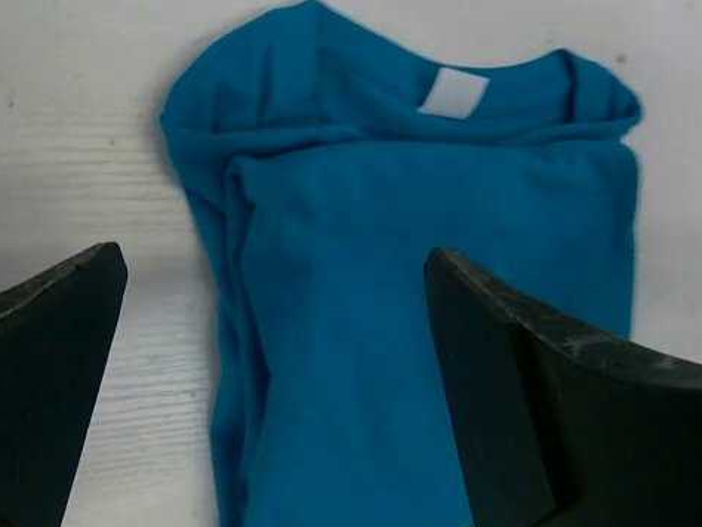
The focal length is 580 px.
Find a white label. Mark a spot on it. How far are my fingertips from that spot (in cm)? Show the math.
Where the fingertips would meet: at (271, 259), depth ~ 14.9 cm
White label: at (456, 92), depth ~ 26.1 cm
Forward = object depth - fingertip depth = 26.1 - 14.9 = 11.2 cm
Right of the fingertips ~ 7.9 cm
Down from the fingertips ~ -6.2 cm
Straight-line distance = sqrt(forward**2 + right**2 + down**2) = sqrt(11.2**2 + 7.9**2 + (-6.2)**2) = 15.0 cm
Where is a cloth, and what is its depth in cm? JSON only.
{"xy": [325, 187], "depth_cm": 21.2}
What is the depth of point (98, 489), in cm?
20.7
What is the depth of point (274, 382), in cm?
20.2
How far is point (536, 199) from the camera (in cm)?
26.0
